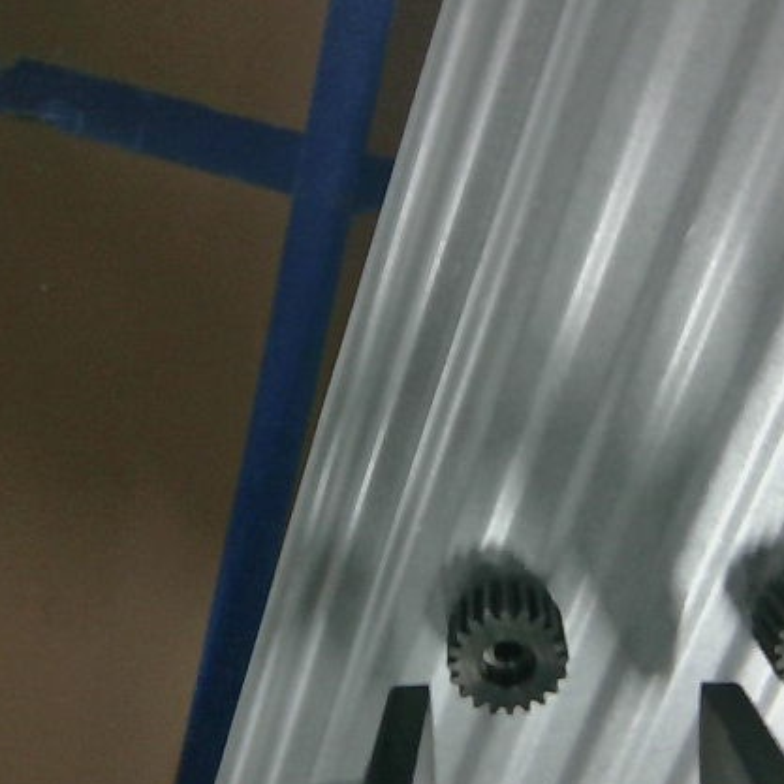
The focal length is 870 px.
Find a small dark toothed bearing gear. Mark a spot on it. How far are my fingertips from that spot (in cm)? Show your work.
Where the fingertips would meet: pixel (564, 734), depth ≈ 16.0 cm
Small dark toothed bearing gear: pixel (506, 645), depth ≈ 15.9 cm
Forward = object depth - fingertip depth = 15.9 - 16.0 = -0.1 cm
Right of the fingertips ≈ -1.1 cm
Down from the fingertips ≈ -1.7 cm
Straight-line distance = sqrt(forward^2 + right^2 + down^2) = sqrt((-0.1)^2 + (-1.1)^2 + (-1.7)^2) = 2.0 cm
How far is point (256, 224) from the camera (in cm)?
14.6
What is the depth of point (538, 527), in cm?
16.0
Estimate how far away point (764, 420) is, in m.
0.15
